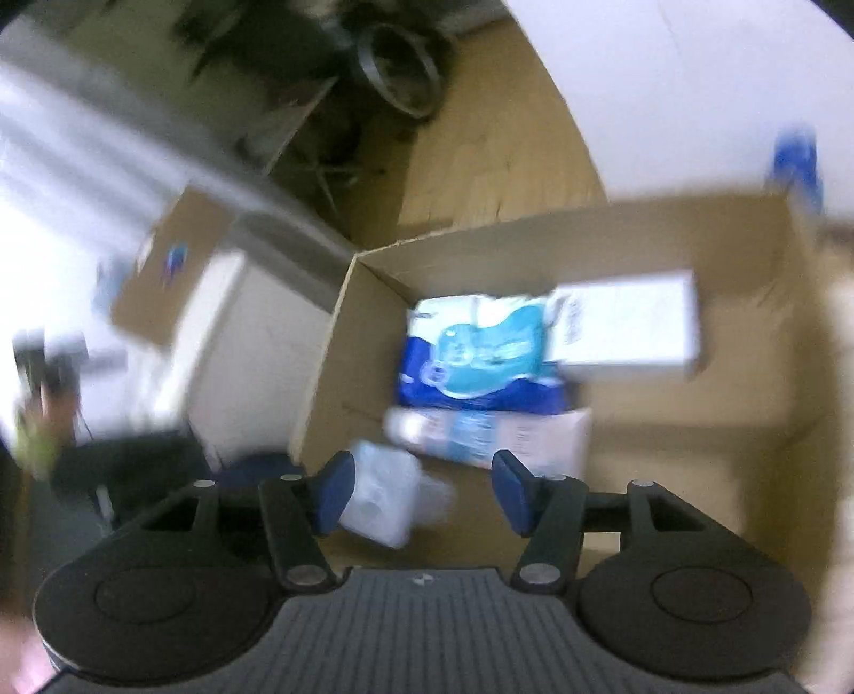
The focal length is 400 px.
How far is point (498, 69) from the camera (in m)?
1.365
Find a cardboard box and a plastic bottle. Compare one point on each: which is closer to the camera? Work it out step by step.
Cardboard box: pixel (742, 439), depth ≈ 18.5 cm
Plastic bottle: pixel (550, 447), depth ≈ 24.9 cm
Comparison: 18.5 < 24.9
Closer: cardboard box
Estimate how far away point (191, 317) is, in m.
0.559
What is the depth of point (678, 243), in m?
0.189
